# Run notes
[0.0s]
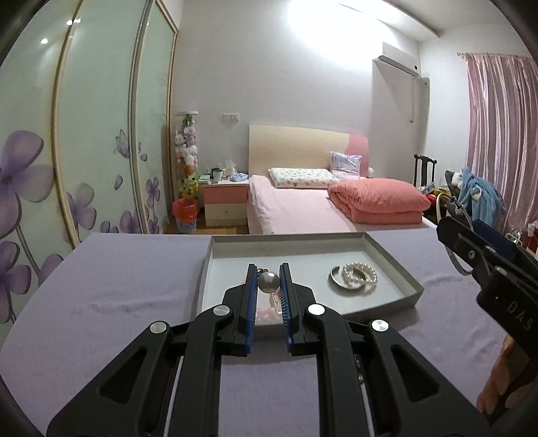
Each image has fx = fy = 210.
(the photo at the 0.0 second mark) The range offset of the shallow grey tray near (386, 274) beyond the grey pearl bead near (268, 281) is 20.9 cm.
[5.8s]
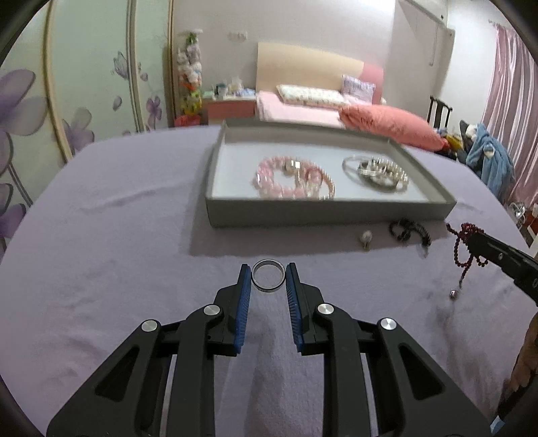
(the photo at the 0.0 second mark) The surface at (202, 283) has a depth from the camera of 26.4 cm.
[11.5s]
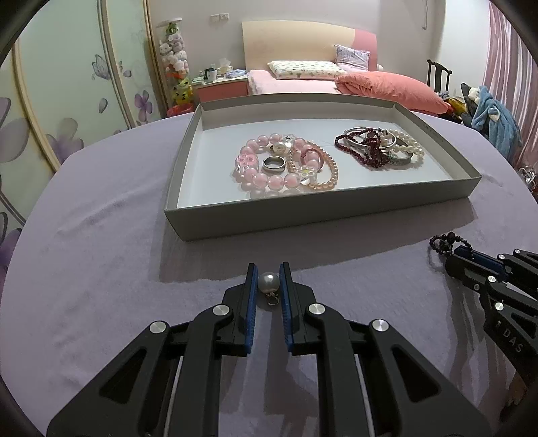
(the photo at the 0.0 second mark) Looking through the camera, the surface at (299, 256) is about 38.2 cm away.
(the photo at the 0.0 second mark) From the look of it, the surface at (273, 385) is 15.8 cm from the camera.
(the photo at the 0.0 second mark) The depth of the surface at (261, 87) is 191.1 cm.
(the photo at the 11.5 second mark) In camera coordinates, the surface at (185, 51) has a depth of 131.9 cm.
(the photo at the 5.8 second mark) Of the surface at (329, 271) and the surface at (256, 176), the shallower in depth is the surface at (329, 271).
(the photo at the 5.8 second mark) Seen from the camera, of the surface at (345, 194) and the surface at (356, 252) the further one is the surface at (345, 194).
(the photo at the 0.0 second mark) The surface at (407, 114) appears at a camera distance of 222.8 cm.
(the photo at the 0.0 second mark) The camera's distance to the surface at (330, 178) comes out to 193.4 cm.
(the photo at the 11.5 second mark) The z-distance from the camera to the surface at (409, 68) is 166.4 cm.
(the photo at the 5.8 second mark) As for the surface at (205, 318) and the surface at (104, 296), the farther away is the surface at (104, 296).
